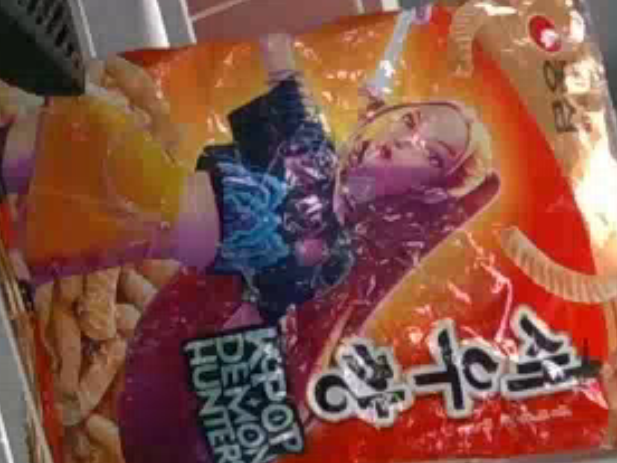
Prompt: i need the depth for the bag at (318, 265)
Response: It's roughly 281 mm from the lens.

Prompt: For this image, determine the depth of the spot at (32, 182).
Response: About 293 mm from the camera.

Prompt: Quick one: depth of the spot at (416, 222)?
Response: I'd say 279 mm.

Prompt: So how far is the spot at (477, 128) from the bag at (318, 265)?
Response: About 66 mm.

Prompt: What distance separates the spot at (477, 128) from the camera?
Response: Roughly 280 mm from the viewpoint.

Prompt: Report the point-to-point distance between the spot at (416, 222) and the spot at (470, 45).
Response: Best guess: 59 mm.

